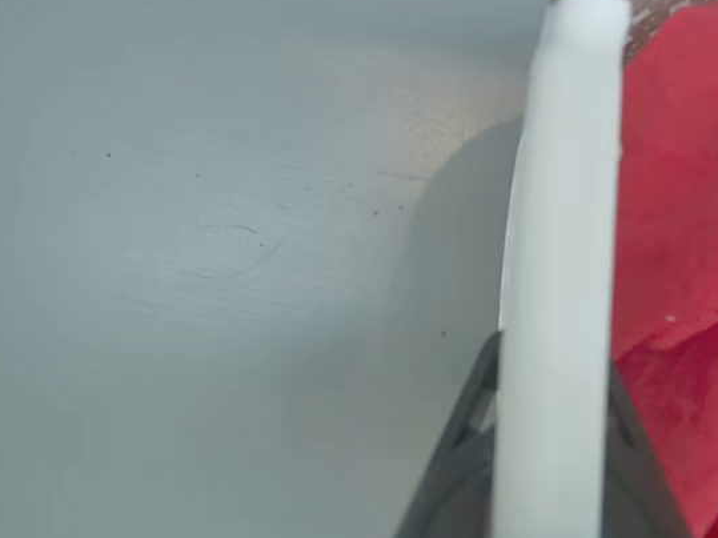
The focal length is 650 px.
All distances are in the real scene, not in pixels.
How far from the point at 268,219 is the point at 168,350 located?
0.05 metres

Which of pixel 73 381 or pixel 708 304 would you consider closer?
pixel 708 304

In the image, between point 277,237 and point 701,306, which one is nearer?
point 701,306

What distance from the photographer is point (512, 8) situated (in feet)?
0.72

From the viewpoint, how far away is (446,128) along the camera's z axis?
221 millimetres

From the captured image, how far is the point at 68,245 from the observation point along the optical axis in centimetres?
22.3

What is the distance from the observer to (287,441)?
223 mm

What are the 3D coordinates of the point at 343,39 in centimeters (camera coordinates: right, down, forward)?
(-0.4, -7.3, 22.1)

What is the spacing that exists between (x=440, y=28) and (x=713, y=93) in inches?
4.47

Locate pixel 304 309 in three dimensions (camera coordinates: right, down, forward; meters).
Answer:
(-0.016, 0.013, 0.223)

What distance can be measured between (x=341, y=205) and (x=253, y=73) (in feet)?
0.16

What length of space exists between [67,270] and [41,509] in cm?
7.5

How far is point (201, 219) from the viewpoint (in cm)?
22.3

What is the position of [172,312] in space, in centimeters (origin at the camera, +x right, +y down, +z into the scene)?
(-5.6, 1.4, 22.3)

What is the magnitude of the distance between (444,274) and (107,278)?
10.3cm

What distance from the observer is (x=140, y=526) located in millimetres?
223

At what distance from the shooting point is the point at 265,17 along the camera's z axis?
0.22 metres

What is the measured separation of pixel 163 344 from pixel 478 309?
0.331 feet

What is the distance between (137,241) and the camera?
22.3 cm

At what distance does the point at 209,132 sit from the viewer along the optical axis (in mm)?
222

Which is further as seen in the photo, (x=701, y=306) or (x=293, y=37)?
(x=293, y=37)
